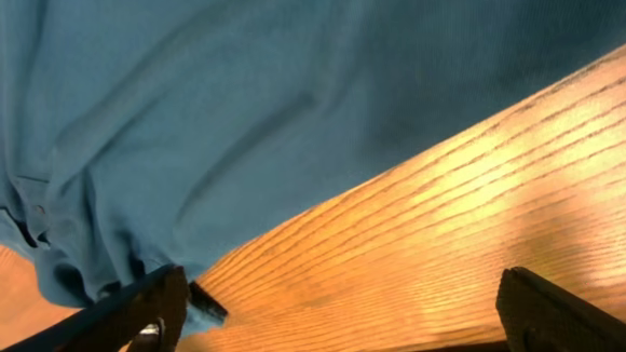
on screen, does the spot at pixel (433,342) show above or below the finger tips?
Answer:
Below.
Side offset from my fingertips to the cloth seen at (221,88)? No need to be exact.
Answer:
Left by 8 cm.
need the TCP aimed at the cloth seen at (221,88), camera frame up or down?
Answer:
Up.
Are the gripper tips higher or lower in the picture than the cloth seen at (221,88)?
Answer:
Lower.
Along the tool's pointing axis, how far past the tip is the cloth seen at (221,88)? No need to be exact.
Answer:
15 cm.
